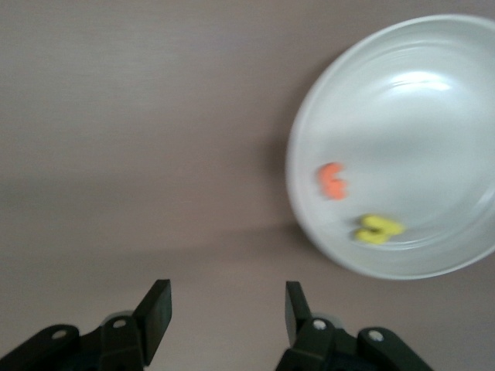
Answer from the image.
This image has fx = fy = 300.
[request] What's the biggest dimension of the orange letter? Report lengths in centimeters.
[reply] 3.1
[request] Estimate the camera's range to the beige plate. Report lengths in centimeters.
[reply] 23.7
[request] i need the depth for the orange letter
Report lengths in centimeters.
[reply] 24.7
[request] Determine the physical width of the orange letter. Report lengths in centimeters.
[reply] 2.1
[request] Estimate the true distance between the beige plate near (418, 124) and the orange letter near (332, 180). Report lengths in centimeters.
[reply] 8.0
